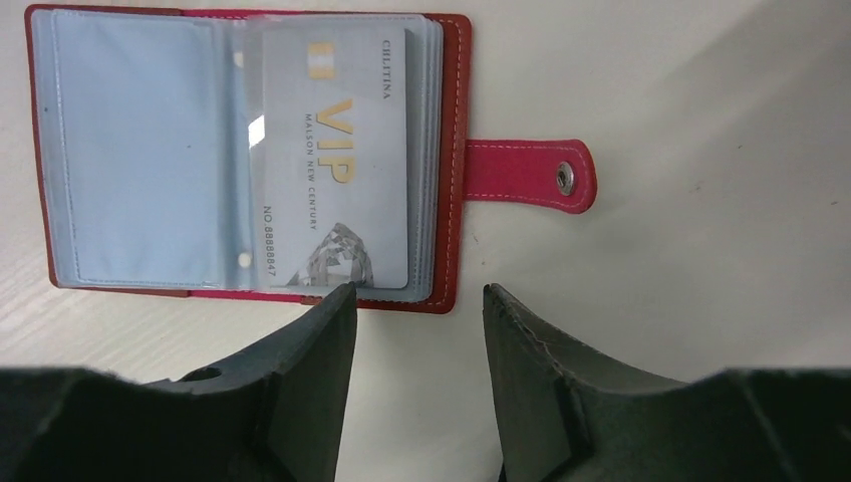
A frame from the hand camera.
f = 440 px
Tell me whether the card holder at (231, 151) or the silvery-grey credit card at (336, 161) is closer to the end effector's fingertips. the silvery-grey credit card
